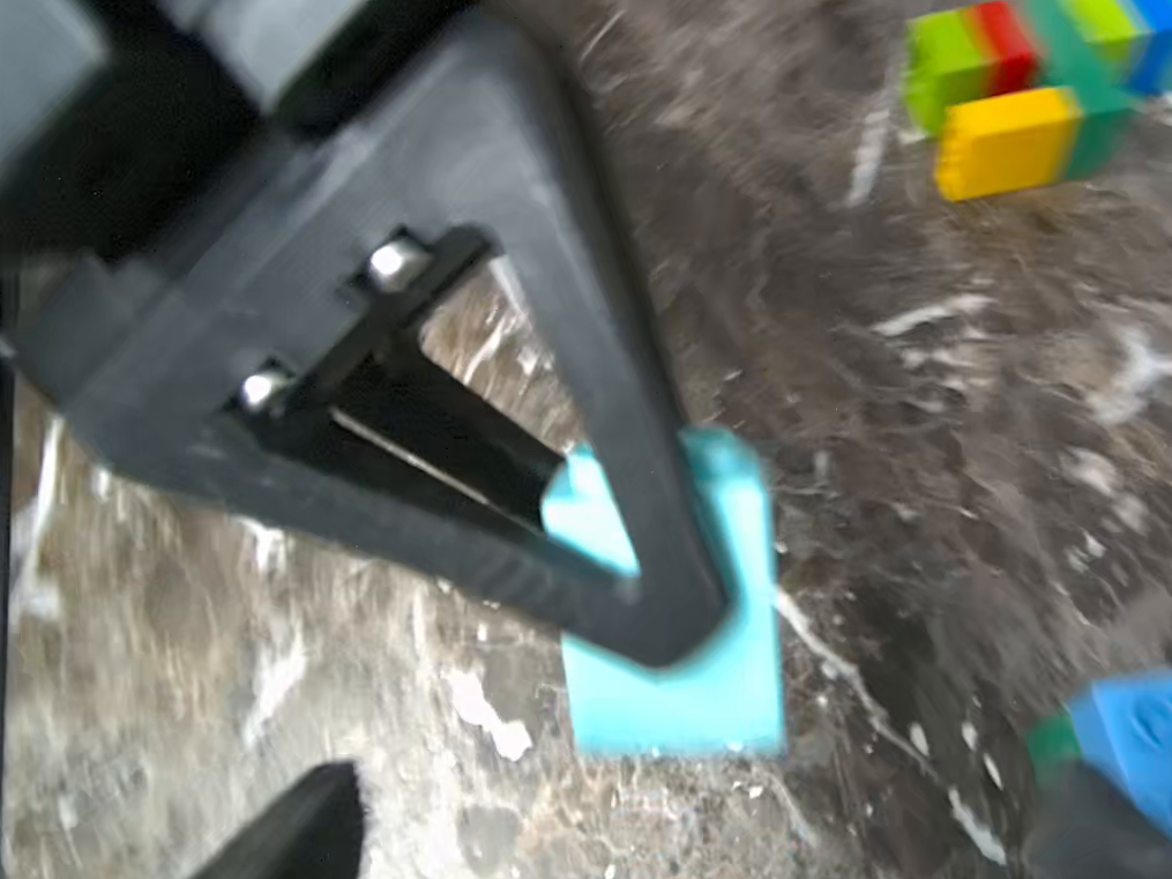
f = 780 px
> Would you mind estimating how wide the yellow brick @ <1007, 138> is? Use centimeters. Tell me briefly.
The yellow brick @ <1007, 138> has a width of 3.3 cm.
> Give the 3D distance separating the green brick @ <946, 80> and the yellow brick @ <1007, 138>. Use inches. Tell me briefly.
The green brick @ <946, 80> and the yellow brick @ <1007, 138> sit about 1.3 in from each other.
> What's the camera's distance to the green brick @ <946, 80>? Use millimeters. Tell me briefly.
Along the camera's viewing axis, the green brick @ <946, 80> is 293 mm out.
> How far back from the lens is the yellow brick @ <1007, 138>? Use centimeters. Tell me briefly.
Measured from the camera, the yellow brick @ <1007, 138> is 27.6 cm away.
